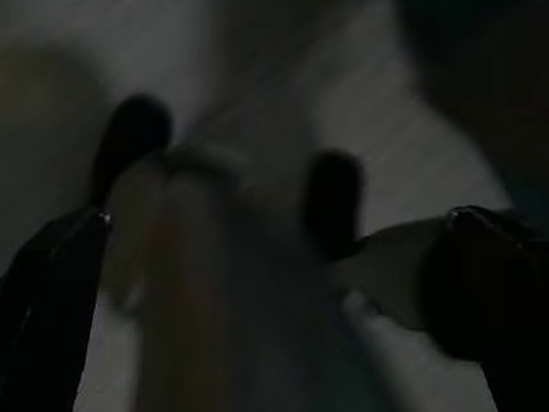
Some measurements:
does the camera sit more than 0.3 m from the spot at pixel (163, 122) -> yes
